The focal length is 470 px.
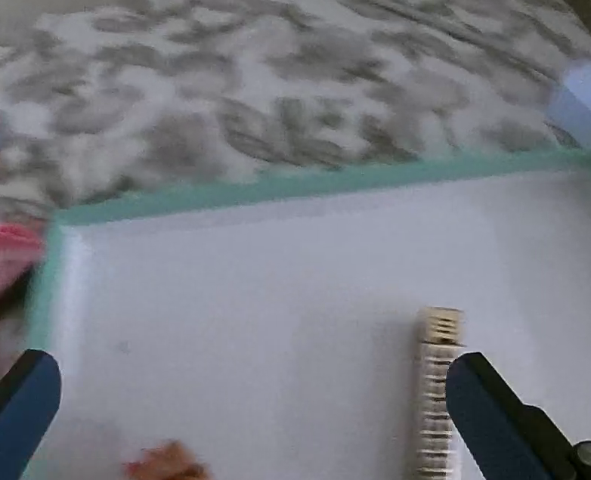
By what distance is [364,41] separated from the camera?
1.011ft

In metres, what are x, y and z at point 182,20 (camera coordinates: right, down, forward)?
(-0.088, -0.176, 0.335)

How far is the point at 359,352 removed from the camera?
0.20 metres

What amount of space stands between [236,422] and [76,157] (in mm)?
187

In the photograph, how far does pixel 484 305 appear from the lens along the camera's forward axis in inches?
8.14

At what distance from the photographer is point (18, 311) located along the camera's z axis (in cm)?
21.6

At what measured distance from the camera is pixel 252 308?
21.2cm

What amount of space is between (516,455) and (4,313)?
24.3 cm

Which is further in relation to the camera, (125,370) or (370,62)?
(370,62)

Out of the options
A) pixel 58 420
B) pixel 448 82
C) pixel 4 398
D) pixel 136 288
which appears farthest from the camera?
pixel 448 82

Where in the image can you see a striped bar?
(437,411)

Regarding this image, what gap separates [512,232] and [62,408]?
0.24 m

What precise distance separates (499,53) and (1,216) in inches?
14.16

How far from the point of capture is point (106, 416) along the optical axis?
0.19 meters

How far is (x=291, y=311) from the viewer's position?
0.691 feet

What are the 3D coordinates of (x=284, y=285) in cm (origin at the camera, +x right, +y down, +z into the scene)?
(-0.5, 2.1, 21.7)

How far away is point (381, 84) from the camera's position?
0.934 ft

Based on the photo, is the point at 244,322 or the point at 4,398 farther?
the point at 244,322
